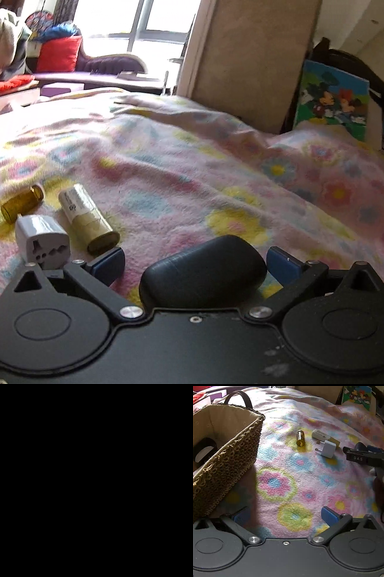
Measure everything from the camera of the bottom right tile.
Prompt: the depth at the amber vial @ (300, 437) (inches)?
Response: 9.9 inches

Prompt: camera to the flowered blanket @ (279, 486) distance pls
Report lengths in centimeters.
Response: 19.3 centimeters

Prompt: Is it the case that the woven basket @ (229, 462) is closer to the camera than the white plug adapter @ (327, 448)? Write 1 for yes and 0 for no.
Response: 1

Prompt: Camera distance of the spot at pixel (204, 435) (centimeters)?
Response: 18.1 centimeters

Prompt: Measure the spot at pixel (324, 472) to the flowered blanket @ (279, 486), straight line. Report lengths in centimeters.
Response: 10.1 centimeters

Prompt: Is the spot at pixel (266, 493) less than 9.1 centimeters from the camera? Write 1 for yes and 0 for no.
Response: 0

